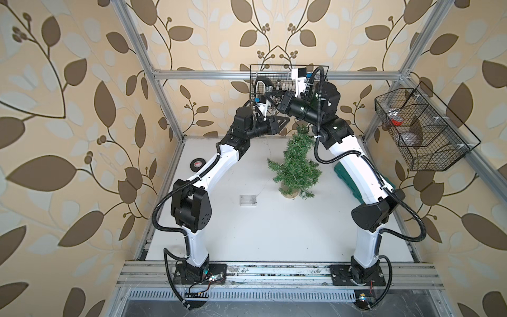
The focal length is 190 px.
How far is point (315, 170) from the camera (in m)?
0.810
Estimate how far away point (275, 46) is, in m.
0.853
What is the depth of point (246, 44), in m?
0.849
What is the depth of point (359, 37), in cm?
82.2
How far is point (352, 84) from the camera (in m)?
0.990
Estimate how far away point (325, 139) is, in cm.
53.0
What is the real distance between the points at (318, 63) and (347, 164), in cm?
60.1
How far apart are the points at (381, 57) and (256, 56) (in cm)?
57.2
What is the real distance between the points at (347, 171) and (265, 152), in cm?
46.7
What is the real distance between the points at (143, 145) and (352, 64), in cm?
105.0
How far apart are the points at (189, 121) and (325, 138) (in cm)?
91.8
